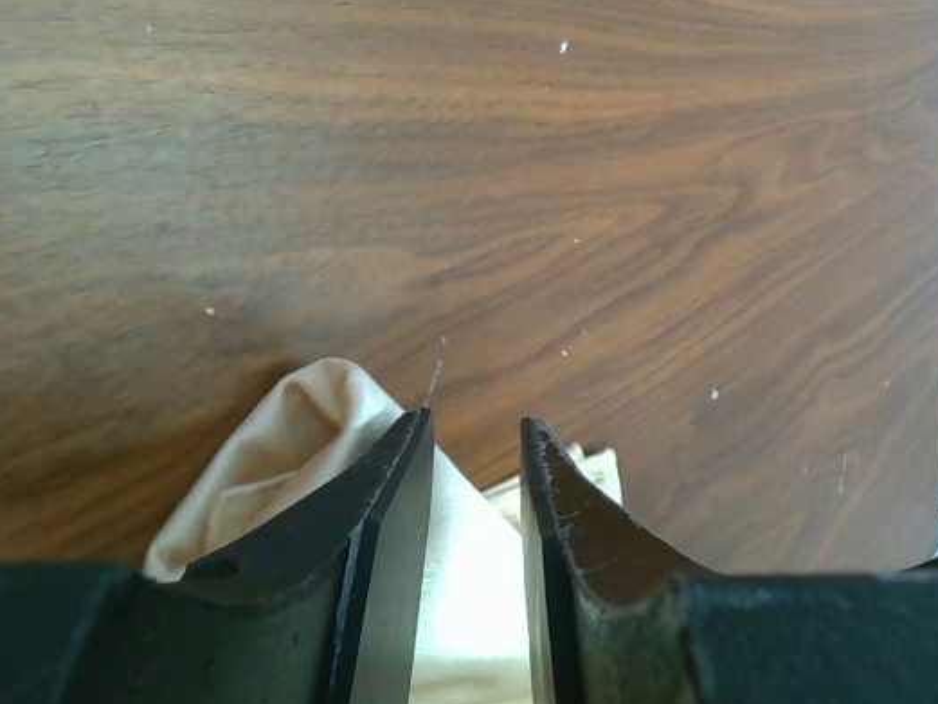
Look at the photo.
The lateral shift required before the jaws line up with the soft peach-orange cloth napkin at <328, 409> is 3.6 cm to the left.
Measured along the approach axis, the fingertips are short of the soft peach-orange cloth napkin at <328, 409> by 1.5 cm.
